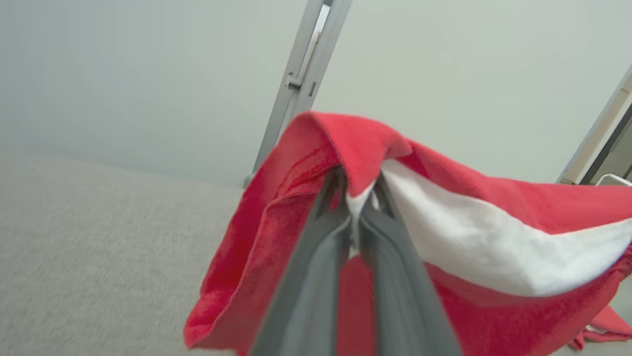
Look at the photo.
Q1. Say which is nearer to the lens: pixel column 188, row 273 or pixel column 140, row 195.
A1. pixel column 188, row 273

Q2. Length of the straight line joining pixel column 74, row 307 and pixel column 204, row 43 in meters? Number only.
A2. 0.531

Q3. I'm wondering how far pixel column 159, row 248 is from pixel column 140, row 195. Report lengths in meters. Number only.
A3. 0.101

Q4. Estimate the real-world distance between pixel column 39, row 89 and pixel column 188, row 273. Report lengths in meters. Number only.
A4. 0.560

Q5. Could you figure out which of pixel column 204, row 43 and pixel column 159, row 248 is farther away?
A5. pixel column 204, row 43

Q6. Does the camera see pixel column 39, row 89 from a shorter distance than pixel column 74, row 307?
A6. Nope.

Q7. Depth reading at pixel column 191, row 124 in meters? Number only.
A7. 0.722

